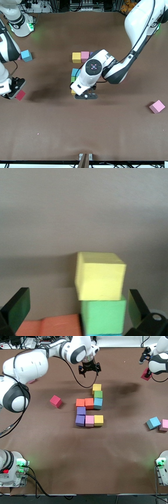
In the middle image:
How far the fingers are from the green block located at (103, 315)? Around 4 inches.
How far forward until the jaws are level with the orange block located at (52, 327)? Around 4 inches.
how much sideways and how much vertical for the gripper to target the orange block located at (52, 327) Left 2 inches, down 4 inches.
